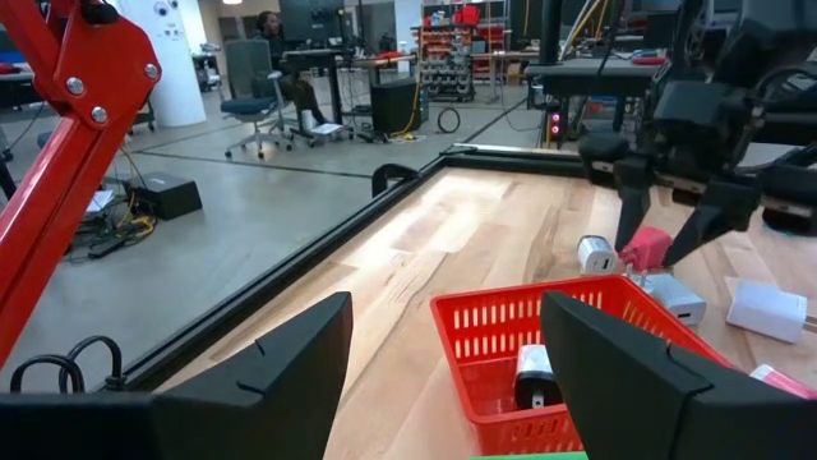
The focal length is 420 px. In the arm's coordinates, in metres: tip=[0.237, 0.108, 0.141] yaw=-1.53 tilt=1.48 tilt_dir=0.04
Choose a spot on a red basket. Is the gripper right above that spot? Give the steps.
Red basket: at (487, 320)
Going straight down, the gripper lands: below the image
Gap right in the image ≈ 0.037 m
Gap up in the image ≈ 0.161 m
Image right, in the arm's axes = (cos(yaw), sin(yaw)) = (cos(-1.53), sin(-1.53)) = (0.041, -0.999)
Image up, in the arm's axes = (-sin(yaw), cos(yaw)) = (0.999, 0.041)
Move = gap right × image right + gap up × image up = 0.037 × (0.041, -0.999) + 0.161 × (0.999, 0.041) = (0.162, -0.030) m
Target = tip + move = (0.237, 0.108) + (0.162, -0.030) = (0.399, 0.078) m
Length of the move = √(0.162² + (-0.030)²) = 0.165 m
Lined up (within 0.02 m)? 0.165 ≥ 0.02, so no
